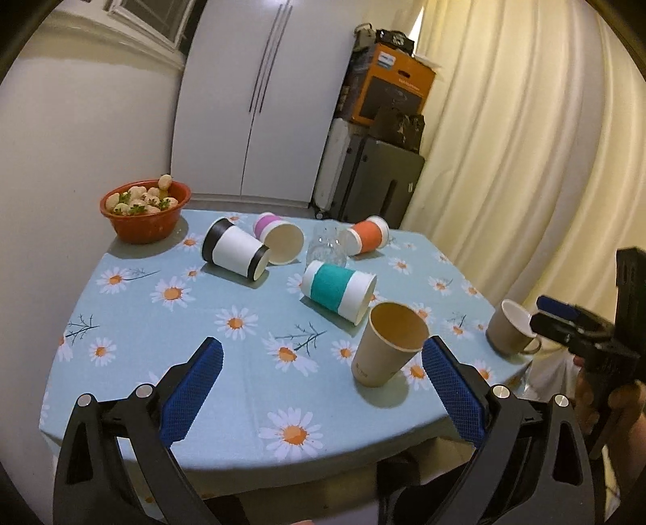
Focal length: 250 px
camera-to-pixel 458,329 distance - 399 millimetres.
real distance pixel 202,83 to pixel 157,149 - 484 millimetres.
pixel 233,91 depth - 1150 millimetres.
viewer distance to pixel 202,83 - 1047 millimetres.
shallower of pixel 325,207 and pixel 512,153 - Pixel 512,153.
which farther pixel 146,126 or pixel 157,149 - Pixel 157,149.
